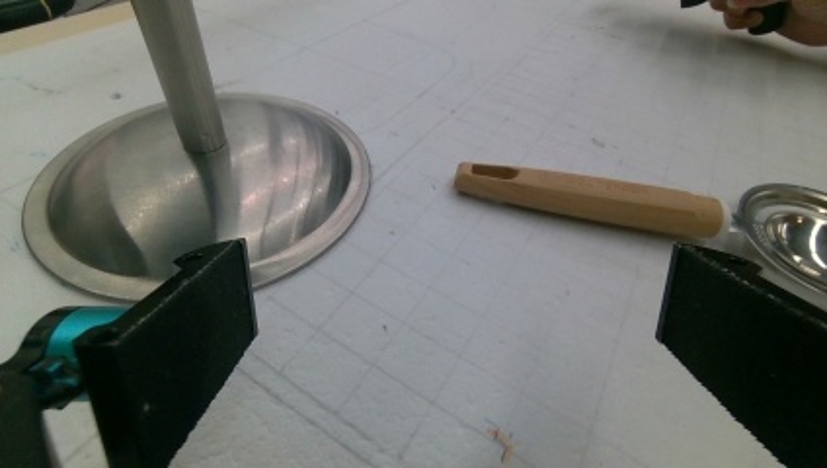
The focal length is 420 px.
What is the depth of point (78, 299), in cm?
14.9
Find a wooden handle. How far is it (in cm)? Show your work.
Pixel: (662, 209)
Edges: (457, 176), (727, 221)
Apparent span = sqrt((727 - 457)^2 + (221 - 176)^2) = 274 px
Physical span ≈ 12.5 cm
Depth = focal length * physical span / apparent span = 420 * 12.5 / 274 = 19.2 cm
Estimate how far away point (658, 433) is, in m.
0.132
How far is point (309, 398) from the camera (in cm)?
13.1
